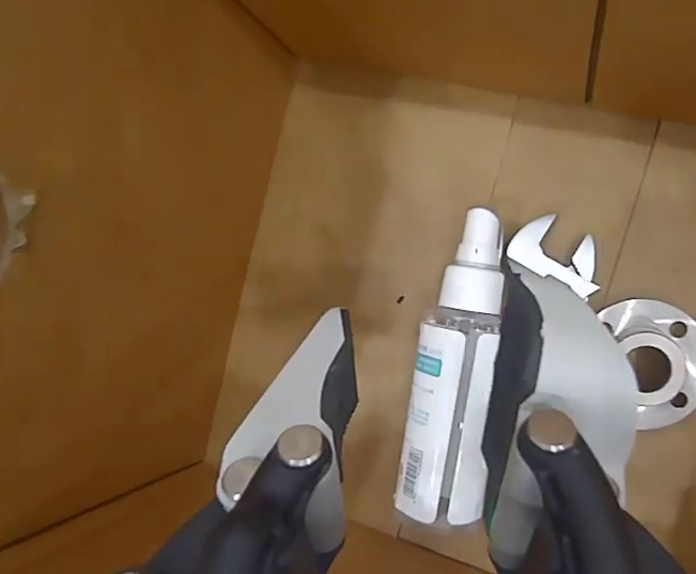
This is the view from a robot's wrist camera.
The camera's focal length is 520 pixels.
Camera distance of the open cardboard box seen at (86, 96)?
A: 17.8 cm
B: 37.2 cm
A: 17.8 cm

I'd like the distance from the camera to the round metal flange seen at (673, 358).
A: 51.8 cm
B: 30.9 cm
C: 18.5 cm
C: 18.5 cm

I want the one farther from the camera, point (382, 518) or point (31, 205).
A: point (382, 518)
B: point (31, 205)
A: point (382, 518)

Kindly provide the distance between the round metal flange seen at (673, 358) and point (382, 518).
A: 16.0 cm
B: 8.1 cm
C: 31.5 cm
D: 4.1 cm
A: 16.0 cm

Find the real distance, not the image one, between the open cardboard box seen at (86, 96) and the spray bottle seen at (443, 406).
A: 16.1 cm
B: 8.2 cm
A: 16.1 cm

